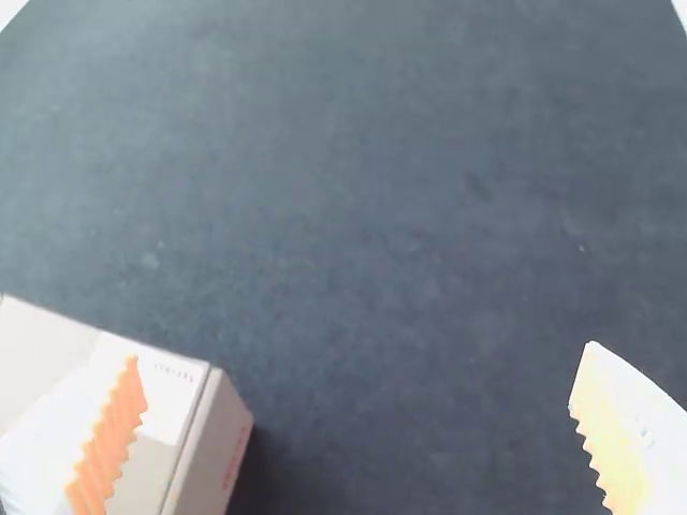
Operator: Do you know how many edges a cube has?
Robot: A cube has twelve edges.
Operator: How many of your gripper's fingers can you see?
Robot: I can see two gripper fingers.
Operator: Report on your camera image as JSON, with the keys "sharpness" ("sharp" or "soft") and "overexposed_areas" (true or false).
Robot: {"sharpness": "soft", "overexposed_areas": true}
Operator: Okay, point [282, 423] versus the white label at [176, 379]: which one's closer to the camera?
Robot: The white label at [176, 379]
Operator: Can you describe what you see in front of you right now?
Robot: I see a broad, dark blue-grey surface that is mostly empty, with a few faint marks on it. A pale box with a label on top and reddish printing on one side sits at the lower left, partly behind one of my gripper fingers. My two fingers, white with ridged orange pads, reach in from the bottom corners.
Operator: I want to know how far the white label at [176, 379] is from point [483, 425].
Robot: Around 0.197 metres
